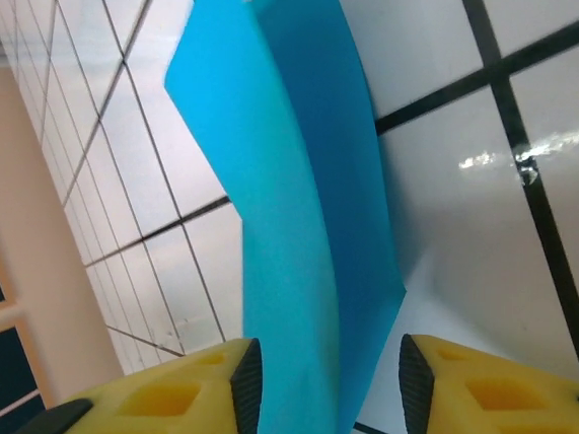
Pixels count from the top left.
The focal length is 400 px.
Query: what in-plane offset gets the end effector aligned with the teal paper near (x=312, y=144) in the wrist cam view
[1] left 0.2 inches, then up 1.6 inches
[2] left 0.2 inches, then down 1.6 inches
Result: [1] left 0.2 inches, then up 1.6 inches
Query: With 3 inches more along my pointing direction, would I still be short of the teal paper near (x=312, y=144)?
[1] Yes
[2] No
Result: [2] No
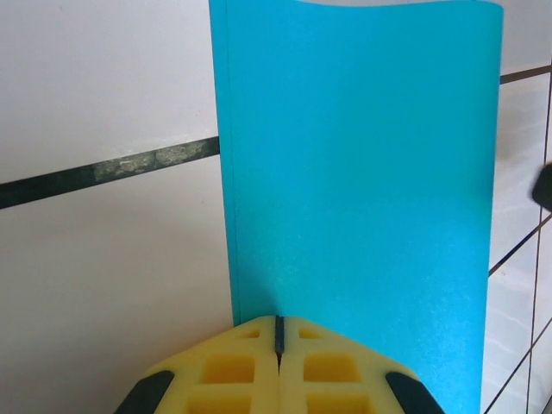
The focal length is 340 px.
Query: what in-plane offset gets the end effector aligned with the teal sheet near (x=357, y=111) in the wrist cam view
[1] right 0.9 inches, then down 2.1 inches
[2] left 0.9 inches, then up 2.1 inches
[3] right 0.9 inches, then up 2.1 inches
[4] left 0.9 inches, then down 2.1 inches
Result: [3] right 0.9 inches, then up 2.1 inches
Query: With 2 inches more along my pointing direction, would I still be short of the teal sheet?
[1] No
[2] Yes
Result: [1] No
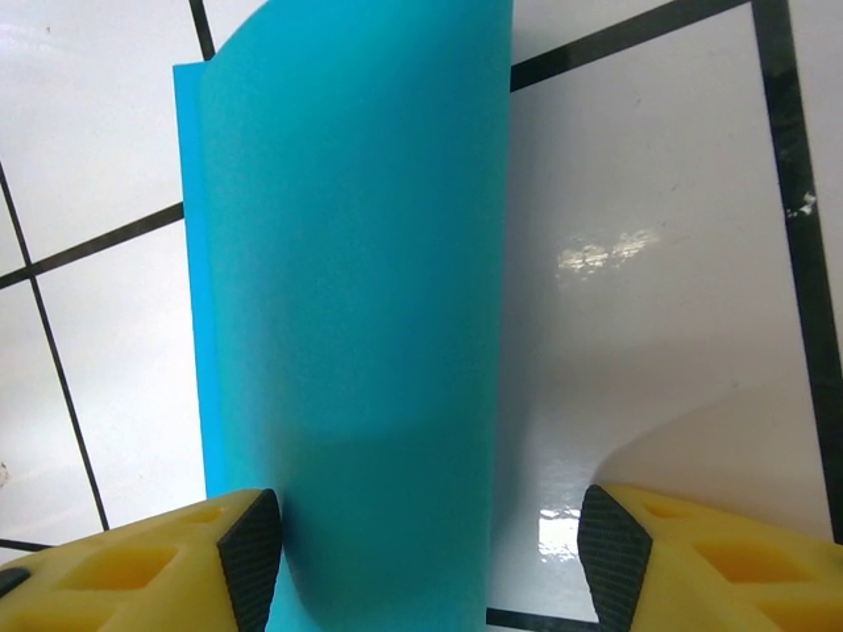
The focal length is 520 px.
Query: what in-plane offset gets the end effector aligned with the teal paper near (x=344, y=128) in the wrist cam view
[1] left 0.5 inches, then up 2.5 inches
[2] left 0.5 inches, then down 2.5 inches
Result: [1] left 0.5 inches, then up 2.5 inches
